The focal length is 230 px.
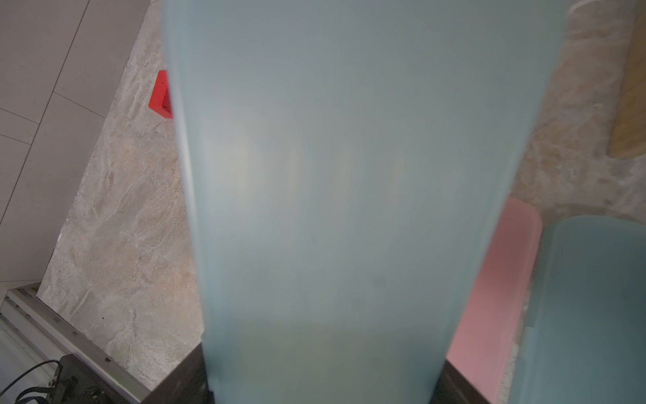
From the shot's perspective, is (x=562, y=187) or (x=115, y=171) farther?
(x=115, y=171)

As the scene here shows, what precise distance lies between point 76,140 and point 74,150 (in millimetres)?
20

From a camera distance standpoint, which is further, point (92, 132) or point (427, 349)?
point (92, 132)

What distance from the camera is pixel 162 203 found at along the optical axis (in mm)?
352

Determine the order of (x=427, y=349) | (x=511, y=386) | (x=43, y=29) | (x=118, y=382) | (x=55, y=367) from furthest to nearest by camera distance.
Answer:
(x=43, y=29) → (x=55, y=367) → (x=118, y=382) → (x=511, y=386) → (x=427, y=349)

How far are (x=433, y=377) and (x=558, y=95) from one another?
288 mm

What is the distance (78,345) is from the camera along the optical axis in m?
0.356

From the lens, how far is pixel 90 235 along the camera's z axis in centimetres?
39.3

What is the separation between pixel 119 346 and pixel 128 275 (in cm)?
9.5

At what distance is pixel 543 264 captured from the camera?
0.654 feet

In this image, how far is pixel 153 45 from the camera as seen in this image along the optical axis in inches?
16.63

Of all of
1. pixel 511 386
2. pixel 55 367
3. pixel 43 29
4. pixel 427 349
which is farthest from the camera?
pixel 43 29

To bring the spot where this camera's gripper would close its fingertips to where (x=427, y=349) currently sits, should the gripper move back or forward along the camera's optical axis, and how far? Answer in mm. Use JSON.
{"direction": "back", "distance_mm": 28}

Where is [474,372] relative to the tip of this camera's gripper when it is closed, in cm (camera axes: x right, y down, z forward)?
(14.3, 8.2, 10.7)

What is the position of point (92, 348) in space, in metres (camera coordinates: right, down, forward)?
(-0.342, 0.195, 0.349)

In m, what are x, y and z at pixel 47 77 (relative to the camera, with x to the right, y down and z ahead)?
(-0.483, -0.230, 0.411)

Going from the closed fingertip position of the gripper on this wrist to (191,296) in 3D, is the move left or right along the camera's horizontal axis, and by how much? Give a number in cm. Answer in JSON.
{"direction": "left", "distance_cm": 16.7}

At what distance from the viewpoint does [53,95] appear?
1.385ft

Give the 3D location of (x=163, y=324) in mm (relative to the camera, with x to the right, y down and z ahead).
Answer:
(-210, 144, 317)

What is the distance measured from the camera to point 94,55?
44.8 centimetres

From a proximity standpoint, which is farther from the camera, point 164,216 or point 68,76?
point 68,76

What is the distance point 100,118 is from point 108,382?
0.461m

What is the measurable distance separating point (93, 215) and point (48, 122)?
194 mm

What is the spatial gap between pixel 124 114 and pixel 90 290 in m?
0.290

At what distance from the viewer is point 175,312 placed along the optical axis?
1.027ft

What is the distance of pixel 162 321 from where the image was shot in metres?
0.318

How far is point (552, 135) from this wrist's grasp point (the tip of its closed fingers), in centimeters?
28.1
